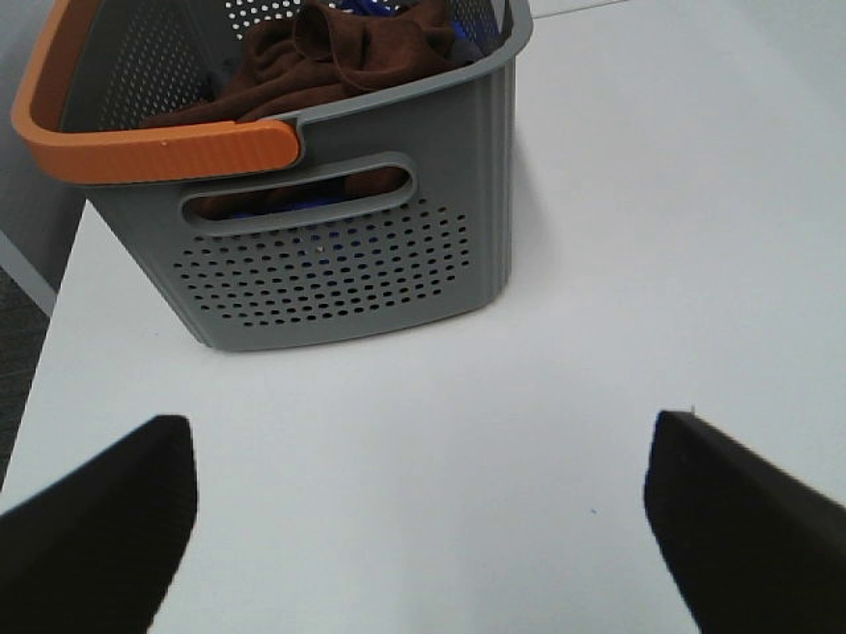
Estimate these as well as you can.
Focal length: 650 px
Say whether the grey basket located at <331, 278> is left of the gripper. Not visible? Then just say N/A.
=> yes
